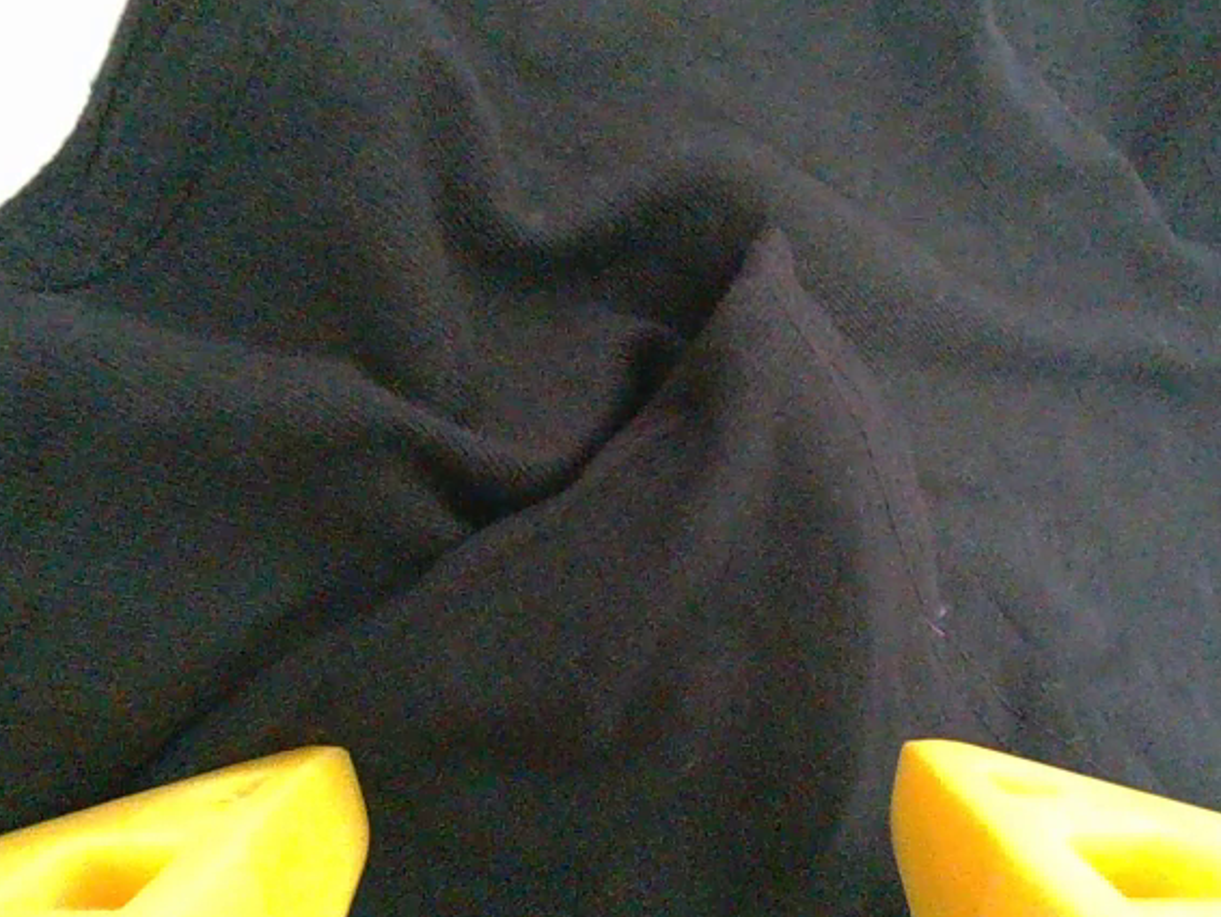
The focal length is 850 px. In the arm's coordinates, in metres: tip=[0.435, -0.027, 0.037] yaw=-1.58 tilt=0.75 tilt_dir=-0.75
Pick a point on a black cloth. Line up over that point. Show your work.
Black cloth: at (618, 391)
Spot straight below the gripper: (620, 789)
Gap right in the image ≈ 0.004 m
Gap up in the image ≈ 0.045 m
Image right, in the arm's axes = (cos(yaw), sin(yaw)) = (cos(-1.58), sin(-1.58)) = (-0.009, -1.000)
Image up, in the arm's axes = (-sin(yaw), cos(yaw)) = (1.000, -0.009)
Move = gap right · image right + gap up · image up = 0.004 · (-0.009, -1.000) + 0.045 · (1.000, -0.009) = (0.045, -0.004) m
New position = tip + move = (0.435, -0.027) + (0.045, -0.004) = (0.480, -0.031) m
Distance to move = √(0.045² + (-0.004)²) = 0.045 m
Lined up before moving (within 0.02 m)? 0.045 ≥ 0.02, so no
